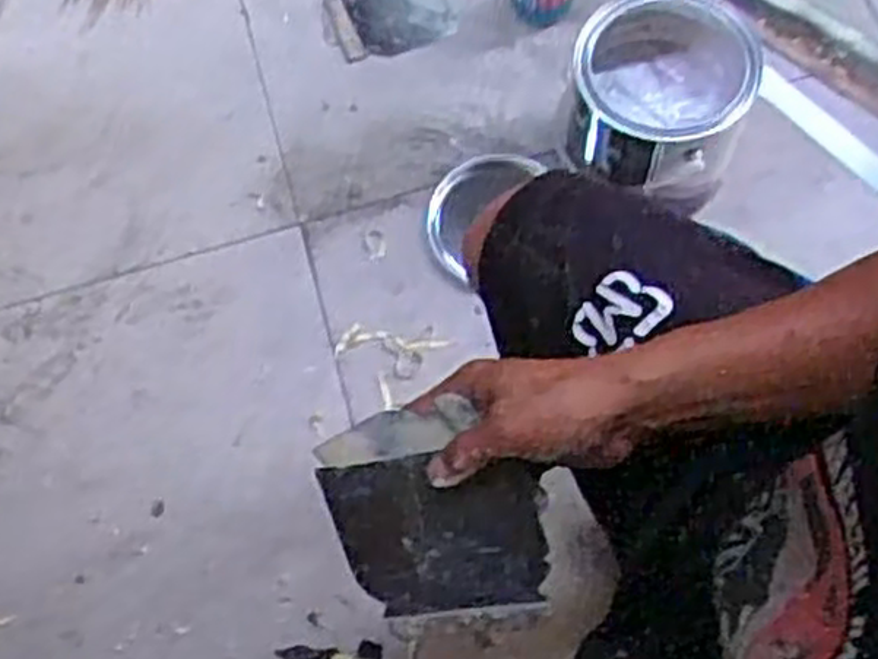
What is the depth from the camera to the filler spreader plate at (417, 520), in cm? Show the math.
Opposite edges: (317, 482), (540, 482)
Actual span across the view ≈ 12.3 cm
Span in the image = 540 − 317 = 223 px
Focal length ≈ 1060 px
Distance = focal length × actual span ÷ span in the image = 1060 × 12.3 ÷ 223 = 58.5 cm
